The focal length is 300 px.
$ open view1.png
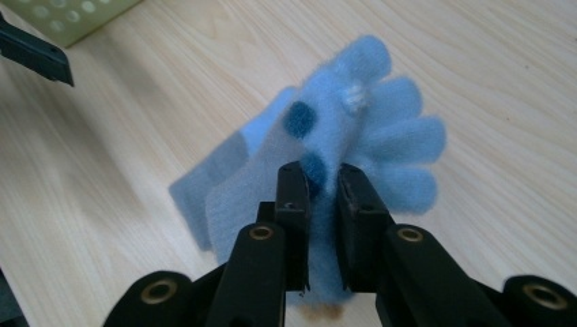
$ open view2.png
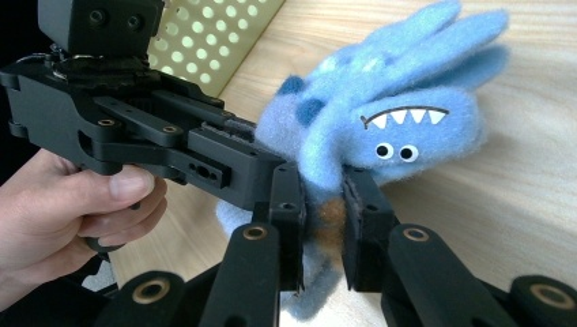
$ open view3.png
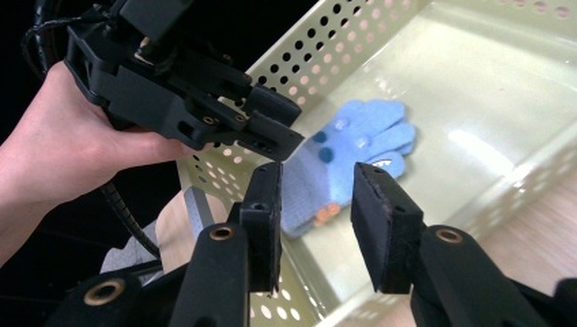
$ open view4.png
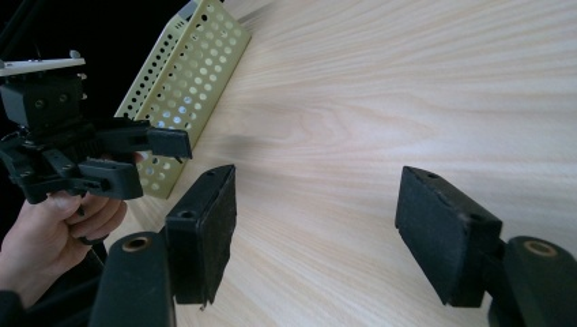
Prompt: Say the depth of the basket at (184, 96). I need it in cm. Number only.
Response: 38.7

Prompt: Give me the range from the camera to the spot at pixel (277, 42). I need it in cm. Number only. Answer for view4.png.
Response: 35.7

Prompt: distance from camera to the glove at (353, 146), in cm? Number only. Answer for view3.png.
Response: 24.1

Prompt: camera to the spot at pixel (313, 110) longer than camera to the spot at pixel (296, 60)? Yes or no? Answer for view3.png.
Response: yes

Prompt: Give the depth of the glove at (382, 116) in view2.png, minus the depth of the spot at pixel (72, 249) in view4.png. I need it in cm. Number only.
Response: -18.7

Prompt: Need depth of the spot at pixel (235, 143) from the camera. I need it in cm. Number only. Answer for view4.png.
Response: 32.2

